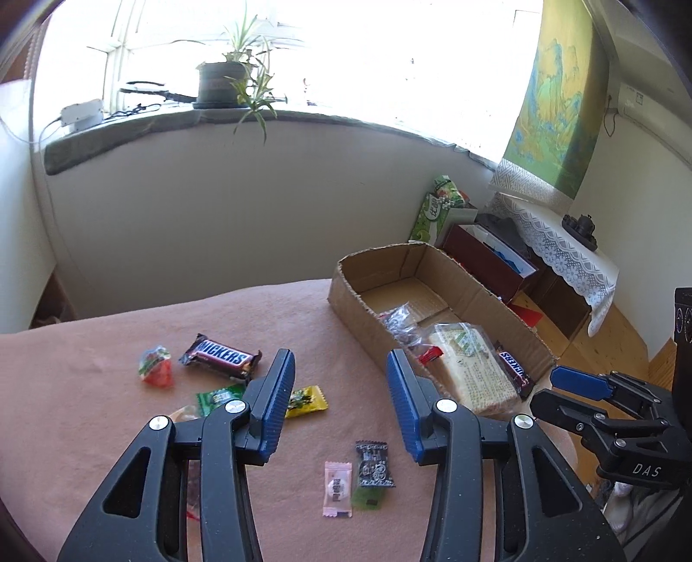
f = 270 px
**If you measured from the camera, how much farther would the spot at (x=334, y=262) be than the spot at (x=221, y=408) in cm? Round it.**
Roughly 80 cm.

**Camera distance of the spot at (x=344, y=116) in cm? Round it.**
About 57 cm.

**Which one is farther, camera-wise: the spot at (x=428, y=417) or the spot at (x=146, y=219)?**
The spot at (x=146, y=219) sits farther back.

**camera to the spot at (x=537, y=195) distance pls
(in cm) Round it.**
It's about 113 cm away.

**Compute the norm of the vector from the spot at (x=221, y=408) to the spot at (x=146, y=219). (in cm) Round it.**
About 62 cm, straight-line.

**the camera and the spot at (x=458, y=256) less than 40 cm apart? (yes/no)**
no

